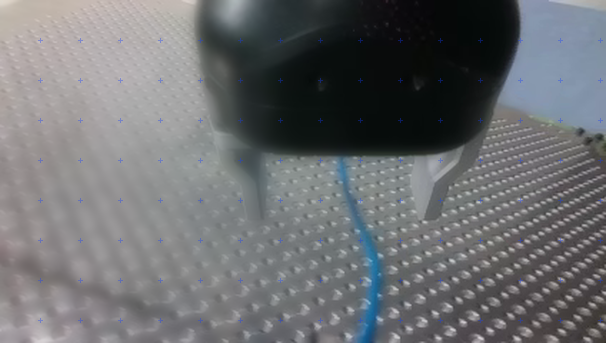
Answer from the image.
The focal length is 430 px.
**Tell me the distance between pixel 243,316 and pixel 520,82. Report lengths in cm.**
I get 86.6 cm.

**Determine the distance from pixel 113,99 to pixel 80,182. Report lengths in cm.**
Approximately 12.8 cm.

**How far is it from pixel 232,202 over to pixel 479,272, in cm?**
They're about 20.8 cm apart.

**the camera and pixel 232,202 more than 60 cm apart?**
no

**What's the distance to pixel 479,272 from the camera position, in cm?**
Looks like 35.3 cm.

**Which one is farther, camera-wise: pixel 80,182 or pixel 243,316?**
It would be pixel 80,182.

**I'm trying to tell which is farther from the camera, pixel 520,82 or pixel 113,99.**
Pixel 520,82 is further away.

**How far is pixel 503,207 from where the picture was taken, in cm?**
It's roughly 44.3 cm from the lens.

